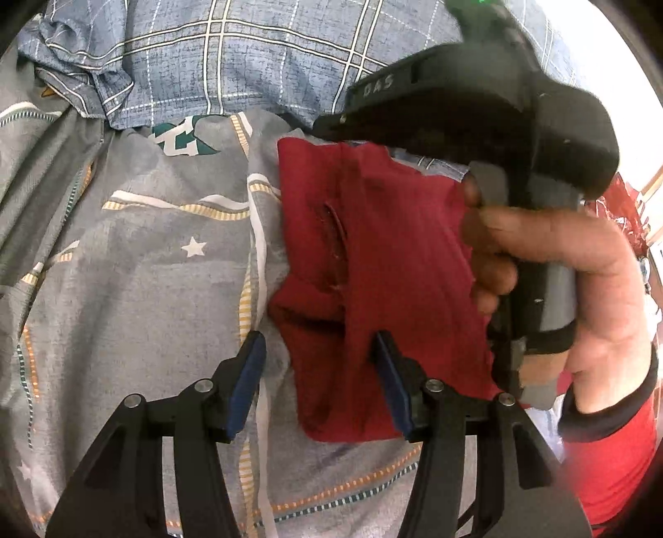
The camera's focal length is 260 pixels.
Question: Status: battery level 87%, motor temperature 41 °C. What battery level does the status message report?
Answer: The reported battery level is 87%.

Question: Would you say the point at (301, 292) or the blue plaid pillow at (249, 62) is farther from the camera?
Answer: blue plaid pillow at (249, 62)

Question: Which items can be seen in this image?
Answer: Folded red cloth, patterned bedding, blue checked fabric, a hand, a black handheld device, gripper jaws

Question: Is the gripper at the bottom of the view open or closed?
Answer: The gripper is open, with its two jaws apart.

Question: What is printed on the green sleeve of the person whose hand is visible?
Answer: The sleeve is red rather than green, and no print can be seen on it.

